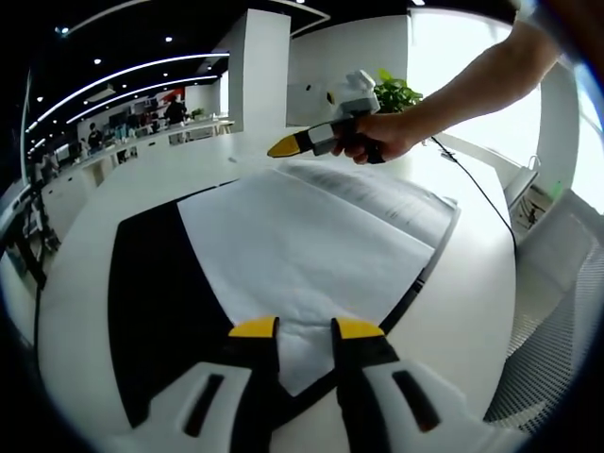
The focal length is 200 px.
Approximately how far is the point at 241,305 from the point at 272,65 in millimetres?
3149

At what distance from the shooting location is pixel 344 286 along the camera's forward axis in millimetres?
148

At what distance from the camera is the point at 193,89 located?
4.614 meters

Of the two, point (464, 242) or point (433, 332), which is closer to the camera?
point (433, 332)

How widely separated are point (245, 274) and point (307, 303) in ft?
0.189

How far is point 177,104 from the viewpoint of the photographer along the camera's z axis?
3007 mm

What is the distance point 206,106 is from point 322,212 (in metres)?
7.212

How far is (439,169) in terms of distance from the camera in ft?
1.744

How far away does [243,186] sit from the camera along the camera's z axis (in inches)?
11.85

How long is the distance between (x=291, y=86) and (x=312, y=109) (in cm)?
71.6

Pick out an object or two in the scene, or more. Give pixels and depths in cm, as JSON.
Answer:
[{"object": "dark folder", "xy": [141, 293], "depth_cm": 12.5}, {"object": "printed page", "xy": [377, 192], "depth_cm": 27.1}, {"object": "blank page", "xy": [293, 245], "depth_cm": 18.7}]

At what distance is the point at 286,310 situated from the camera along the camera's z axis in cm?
13.1

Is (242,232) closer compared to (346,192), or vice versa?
(242,232)

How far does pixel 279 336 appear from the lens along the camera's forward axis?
0.372 ft

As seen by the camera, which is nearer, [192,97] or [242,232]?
[242,232]

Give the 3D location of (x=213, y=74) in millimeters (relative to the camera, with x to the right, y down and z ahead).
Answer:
(-3060, -5085, 4659)

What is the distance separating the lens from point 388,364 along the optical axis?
0.057m

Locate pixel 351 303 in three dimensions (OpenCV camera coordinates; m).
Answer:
(0.034, 0.057, 0.135)
